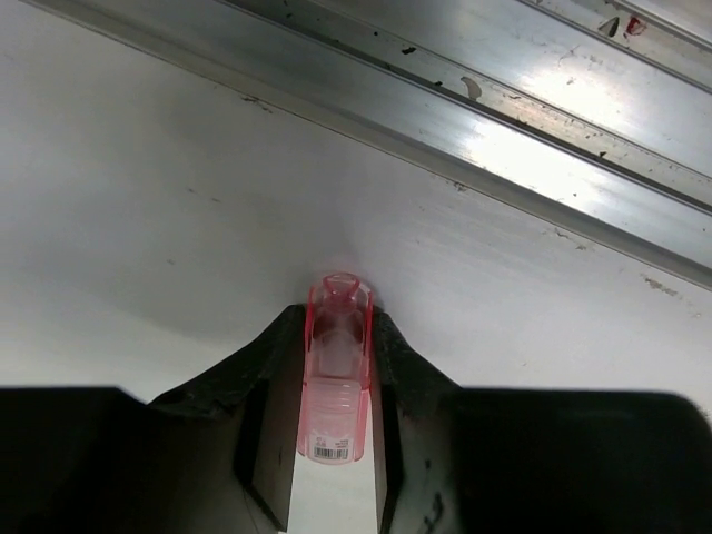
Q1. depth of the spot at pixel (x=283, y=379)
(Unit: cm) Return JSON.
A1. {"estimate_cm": 10.1}

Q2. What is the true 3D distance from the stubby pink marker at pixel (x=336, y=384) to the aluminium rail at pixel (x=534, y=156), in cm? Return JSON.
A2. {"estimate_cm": 9.2}

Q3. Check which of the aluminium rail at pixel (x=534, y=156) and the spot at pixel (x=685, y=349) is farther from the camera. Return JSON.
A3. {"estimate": "spot at pixel (x=685, y=349)"}

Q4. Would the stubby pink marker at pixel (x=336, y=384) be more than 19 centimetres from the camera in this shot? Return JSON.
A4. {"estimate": false}

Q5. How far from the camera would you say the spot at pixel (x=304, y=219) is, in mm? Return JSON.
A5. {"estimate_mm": 134}

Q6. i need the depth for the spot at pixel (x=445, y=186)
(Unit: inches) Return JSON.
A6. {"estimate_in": 5.0}

